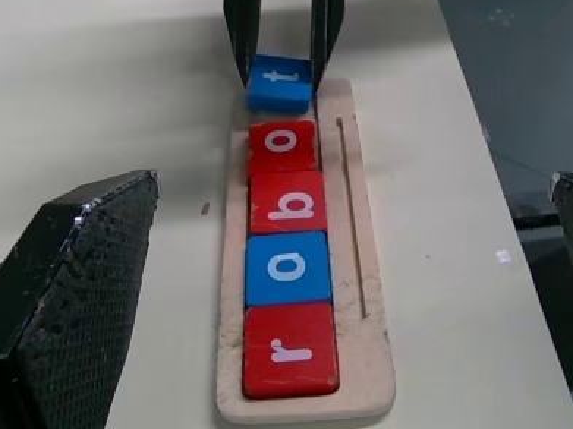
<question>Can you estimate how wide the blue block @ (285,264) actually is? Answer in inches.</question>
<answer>Approximately 1.3 inches.</answer>
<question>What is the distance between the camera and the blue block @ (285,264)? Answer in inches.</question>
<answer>Approximately 8.8 inches.</answer>
